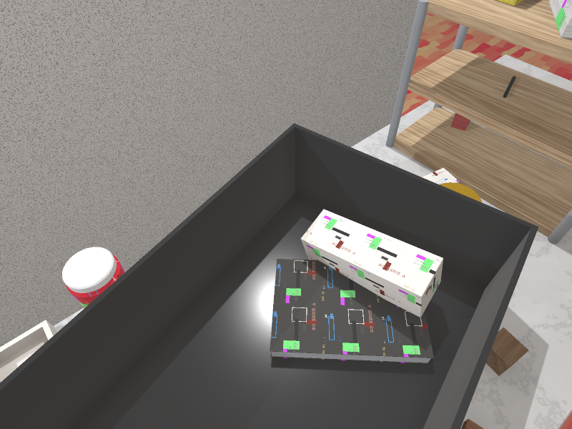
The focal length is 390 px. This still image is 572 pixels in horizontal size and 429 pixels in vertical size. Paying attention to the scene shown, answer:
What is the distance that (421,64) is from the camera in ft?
8.548

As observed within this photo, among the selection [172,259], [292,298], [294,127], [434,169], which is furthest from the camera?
[434,169]

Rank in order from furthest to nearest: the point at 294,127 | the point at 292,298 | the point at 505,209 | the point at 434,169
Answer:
the point at 434,169 > the point at 505,209 > the point at 294,127 > the point at 292,298

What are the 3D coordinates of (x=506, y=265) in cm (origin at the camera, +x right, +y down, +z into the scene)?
(31.5, 7.3, 55.2)

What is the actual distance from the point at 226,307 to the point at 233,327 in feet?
0.123

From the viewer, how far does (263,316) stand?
2.035ft

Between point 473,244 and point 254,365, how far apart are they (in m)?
0.381

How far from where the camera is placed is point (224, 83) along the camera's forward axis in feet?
3.048

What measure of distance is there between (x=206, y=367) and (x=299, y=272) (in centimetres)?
20.3

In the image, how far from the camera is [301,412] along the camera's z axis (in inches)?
20.80

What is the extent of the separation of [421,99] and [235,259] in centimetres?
205.1

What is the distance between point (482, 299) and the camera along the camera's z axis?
0.607 metres

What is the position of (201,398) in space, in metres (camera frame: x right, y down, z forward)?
(-0.118, 0.259, 0.543)

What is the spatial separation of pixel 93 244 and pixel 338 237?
2.184 feet

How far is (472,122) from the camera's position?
90.7 centimetres

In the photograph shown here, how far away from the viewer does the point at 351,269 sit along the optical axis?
0.600 m

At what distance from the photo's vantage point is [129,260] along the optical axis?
108.3cm

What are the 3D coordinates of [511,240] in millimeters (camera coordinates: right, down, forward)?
(320, 37, 547)

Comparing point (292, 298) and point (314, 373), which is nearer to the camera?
point (314, 373)

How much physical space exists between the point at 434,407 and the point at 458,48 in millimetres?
714

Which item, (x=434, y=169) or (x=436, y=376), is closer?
(x=436, y=376)

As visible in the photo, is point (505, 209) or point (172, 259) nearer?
point (172, 259)

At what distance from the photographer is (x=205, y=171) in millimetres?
1067
